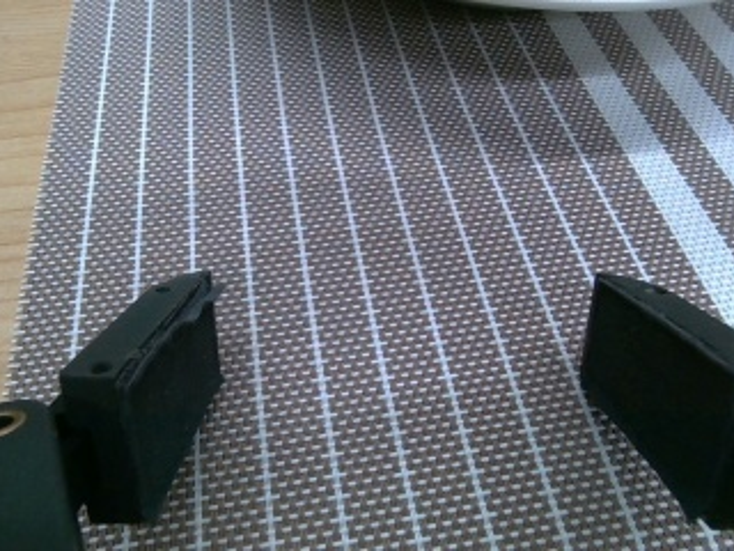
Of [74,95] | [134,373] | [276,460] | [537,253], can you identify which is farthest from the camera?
[74,95]

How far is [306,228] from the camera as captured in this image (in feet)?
0.399

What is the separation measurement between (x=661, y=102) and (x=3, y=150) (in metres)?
0.186

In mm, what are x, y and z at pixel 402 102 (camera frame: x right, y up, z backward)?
(10, 50, -143)

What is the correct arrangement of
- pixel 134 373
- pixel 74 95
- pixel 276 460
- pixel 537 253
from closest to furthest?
pixel 134 373 → pixel 276 460 → pixel 537 253 → pixel 74 95

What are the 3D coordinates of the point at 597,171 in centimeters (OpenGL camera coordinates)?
(6.1, 2.7, -13.1)

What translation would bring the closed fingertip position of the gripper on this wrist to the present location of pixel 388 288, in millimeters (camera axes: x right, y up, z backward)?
(-3, 4, -1)

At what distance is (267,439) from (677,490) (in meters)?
0.069

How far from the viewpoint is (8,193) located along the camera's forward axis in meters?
0.125

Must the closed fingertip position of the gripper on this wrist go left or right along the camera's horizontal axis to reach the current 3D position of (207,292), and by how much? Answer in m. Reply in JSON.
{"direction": "left", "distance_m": 0.036}

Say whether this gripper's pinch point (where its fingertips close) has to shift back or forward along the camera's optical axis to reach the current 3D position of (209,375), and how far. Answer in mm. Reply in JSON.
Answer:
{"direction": "back", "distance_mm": 21}

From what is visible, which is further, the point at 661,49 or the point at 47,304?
the point at 661,49

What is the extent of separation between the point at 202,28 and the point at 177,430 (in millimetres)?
135

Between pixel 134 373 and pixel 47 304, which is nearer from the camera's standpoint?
pixel 134 373

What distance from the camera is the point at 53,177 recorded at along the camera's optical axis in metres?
0.128

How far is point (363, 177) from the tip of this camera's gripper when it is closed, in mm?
37

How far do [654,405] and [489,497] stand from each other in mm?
35

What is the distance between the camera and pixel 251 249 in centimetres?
11.8

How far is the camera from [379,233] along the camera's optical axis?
0.397 ft

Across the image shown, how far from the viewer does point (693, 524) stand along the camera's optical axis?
91 millimetres

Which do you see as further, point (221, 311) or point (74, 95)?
point (74, 95)

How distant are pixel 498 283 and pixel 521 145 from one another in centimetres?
4.4

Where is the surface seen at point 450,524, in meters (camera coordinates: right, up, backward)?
(0.015, -0.045, -0.090)

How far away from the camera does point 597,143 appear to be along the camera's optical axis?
13.6 centimetres

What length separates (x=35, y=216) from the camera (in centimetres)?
12.2

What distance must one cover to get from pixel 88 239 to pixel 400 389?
0.083m

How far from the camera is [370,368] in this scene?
105 millimetres
